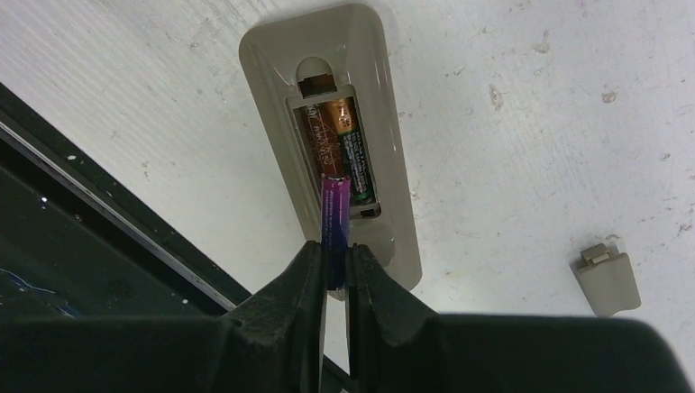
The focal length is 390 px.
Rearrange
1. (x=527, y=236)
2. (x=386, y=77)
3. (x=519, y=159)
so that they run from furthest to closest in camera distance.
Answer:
(x=527, y=236)
(x=519, y=159)
(x=386, y=77)

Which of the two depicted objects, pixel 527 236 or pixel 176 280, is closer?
pixel 527 236

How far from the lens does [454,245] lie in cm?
19.8

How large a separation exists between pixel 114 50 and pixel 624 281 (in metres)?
0.259

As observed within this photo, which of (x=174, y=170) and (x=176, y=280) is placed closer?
(x=174, y=170)

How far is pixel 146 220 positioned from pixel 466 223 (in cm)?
15.8

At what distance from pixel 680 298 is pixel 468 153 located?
165 mm

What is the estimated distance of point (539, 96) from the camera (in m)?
0.155

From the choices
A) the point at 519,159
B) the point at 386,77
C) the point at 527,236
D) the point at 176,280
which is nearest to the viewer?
the point at 386,77

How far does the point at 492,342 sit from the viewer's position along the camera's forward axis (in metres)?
0.032

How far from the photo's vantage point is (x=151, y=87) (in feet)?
0.500

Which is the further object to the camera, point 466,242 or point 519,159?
point 466,242

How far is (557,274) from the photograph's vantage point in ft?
0.688

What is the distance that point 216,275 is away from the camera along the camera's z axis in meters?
0.214

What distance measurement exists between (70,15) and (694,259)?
0.304 metres

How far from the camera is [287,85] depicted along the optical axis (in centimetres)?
13.0

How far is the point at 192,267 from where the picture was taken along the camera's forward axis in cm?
21.2

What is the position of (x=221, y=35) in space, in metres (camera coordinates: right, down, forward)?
(-0.046, -0.058, 0.142)

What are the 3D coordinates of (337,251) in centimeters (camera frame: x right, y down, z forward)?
(-0.4, 2.0, 14.0)

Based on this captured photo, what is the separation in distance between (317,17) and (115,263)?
169 mm

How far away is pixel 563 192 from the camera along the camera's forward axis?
18.0 cm

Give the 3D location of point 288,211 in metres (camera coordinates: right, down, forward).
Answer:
(-0.028, 0.007, 0.186)

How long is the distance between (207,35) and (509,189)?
14.2 cm
